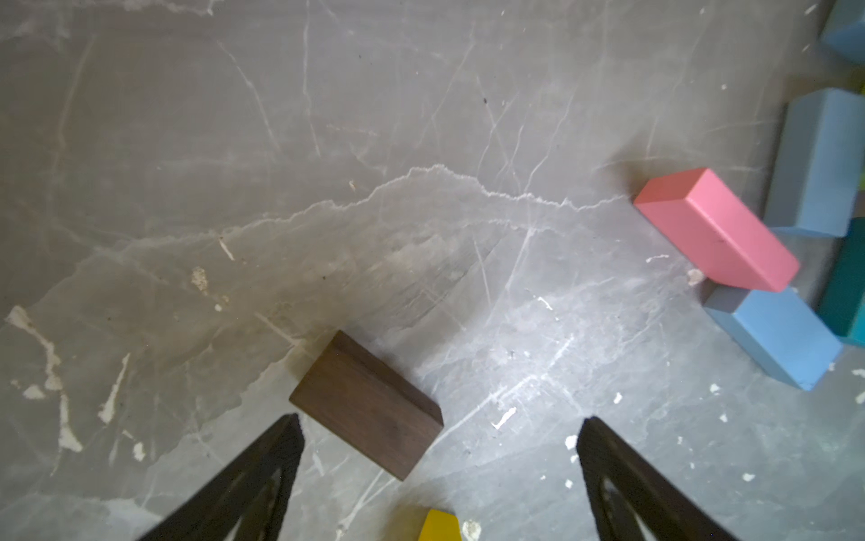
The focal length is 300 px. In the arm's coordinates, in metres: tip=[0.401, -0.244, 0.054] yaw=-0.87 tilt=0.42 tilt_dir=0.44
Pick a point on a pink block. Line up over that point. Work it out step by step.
Pink block: at (689, 204)
Where the gripper would land: (424, 370)
Gap right in the picture ~ 0.105 m
Gap up in the picture ~ 0.070 m
Picture right, in the arm's axes = (cos(yaw), sin(yaw)) = (cos(-0.87), sin(-0.87)) = (0.645, -0.764)
Picture up, in the arm's axes = (-sin(yaw), cos(yaw)) = (0.764, 0.645)
Move = gap right * picture right + gap up * picture up = 0.105 * (0.645, -0.764) + 0.070 * (0.764, 0.645) = (0.121, -0.035) m
Target = tip + move = (0.401, -0.244) + (0.121, -0.035) = (0.522, -0.279) m
Distance to move = sqrt(0.121**2 + (-0.035)**2) = 0.126 m
Lined up to begin with (within 0.02 m)? 0.126 >= 0.02, so no
